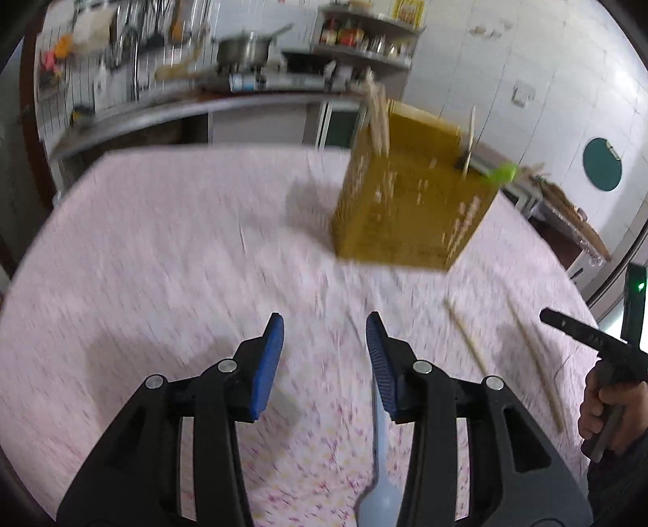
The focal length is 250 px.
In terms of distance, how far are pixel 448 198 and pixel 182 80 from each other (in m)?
1.409

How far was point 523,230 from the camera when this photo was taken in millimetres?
461

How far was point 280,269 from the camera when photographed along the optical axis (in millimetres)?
240

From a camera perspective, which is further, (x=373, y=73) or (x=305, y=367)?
(x=373, y=73)

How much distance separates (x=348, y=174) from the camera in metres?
0.268

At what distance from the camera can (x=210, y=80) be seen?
83.7cm

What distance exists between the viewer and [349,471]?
0.126 meters

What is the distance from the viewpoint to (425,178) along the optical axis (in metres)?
0.206

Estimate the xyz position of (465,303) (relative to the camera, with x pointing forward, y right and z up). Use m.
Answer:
(0.261, 0.169, -0.053)

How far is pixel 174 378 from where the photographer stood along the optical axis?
14.6cm

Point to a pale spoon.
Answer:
(379, 478)

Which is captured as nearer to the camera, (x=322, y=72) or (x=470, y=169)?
(x=470, y=169)

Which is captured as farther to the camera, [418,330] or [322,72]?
[322,72]

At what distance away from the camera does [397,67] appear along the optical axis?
4.701 ft

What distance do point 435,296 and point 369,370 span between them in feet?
0.406

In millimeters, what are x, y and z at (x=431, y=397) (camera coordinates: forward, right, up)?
(61, 32, -41)

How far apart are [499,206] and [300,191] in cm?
51.1

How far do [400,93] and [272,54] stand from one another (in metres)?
0.987
